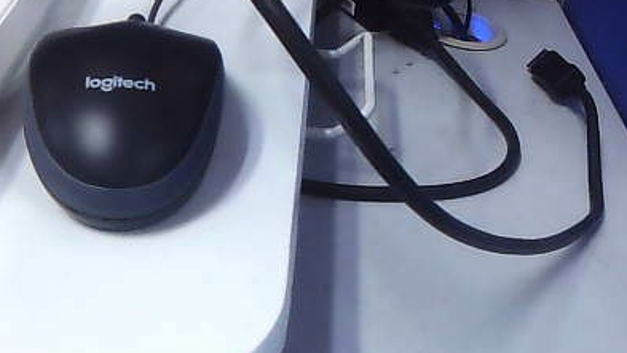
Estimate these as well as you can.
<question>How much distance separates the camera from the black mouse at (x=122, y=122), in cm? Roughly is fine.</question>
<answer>Roughly 21 cm</answer>
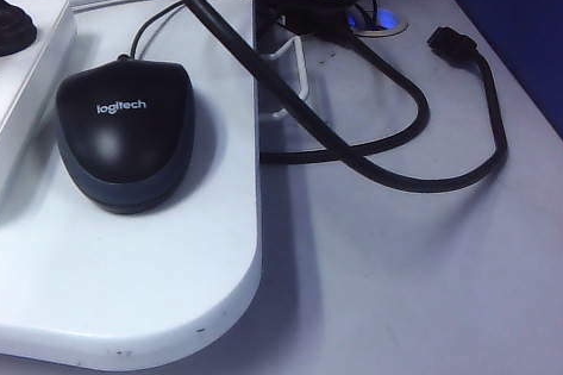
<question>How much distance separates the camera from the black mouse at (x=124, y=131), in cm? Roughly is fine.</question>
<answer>Roughly 21 cm</answer>
